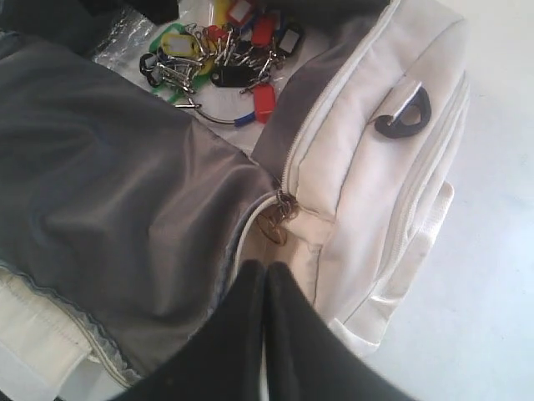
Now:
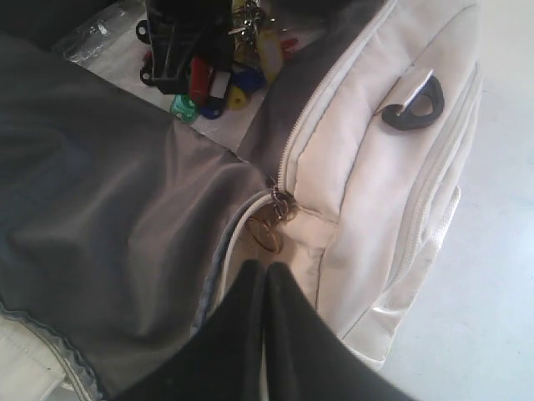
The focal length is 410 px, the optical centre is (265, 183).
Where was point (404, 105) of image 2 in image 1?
[394, 116]
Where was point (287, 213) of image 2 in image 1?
[290, 212]
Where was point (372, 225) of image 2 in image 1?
[363, 223]
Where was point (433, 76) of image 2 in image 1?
[422, 88]
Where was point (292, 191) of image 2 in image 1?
[294, 193]
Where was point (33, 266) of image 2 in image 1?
[65, 252]
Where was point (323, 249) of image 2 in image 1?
[321, 245]
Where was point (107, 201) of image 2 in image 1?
[130, 195]
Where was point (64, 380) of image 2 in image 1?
[91, 353]
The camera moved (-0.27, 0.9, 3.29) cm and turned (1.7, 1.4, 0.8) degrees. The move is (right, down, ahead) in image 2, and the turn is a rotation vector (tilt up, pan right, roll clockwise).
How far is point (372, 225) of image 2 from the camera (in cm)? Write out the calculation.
In image 1: (363, 223)
Lens distortion: small
Corrected for the turn = (363, 223) rotated by (-1.7, -1.4, -0.8) degrees = (353, 234)
Parallax in x = 353 - 372 = -19 px
Pixels from centre = 353 - 265 = 88 px
Depth = (focal length * move right - pixels from centre * move ahead) / parallax = (410 * (-0.27) - 88 * 3.29) / (-19) = (-110.7 - 289.52) / (-19) = -400.22 / (-19) = 21.1 cm
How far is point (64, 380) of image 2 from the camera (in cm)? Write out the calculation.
In image 1: (91, 353)
Lens distortion: small
Corrected for the turn = (91, 353) rotated by (-1.7, -1.4, -0.8) degrees = (79, 372)
Parallax in x = 79 - 64 = 15 px
Pixels from centre = 79 - 265 = -186 px
Depth = (focal length * move right - pixels from centre * move ahead) / parallax = (410 * (-0.27) - (-186) * 3.29) / 15 = (-110.7 - (-611.94)) / 15 = 501.24 / 15 = 33.4 cm
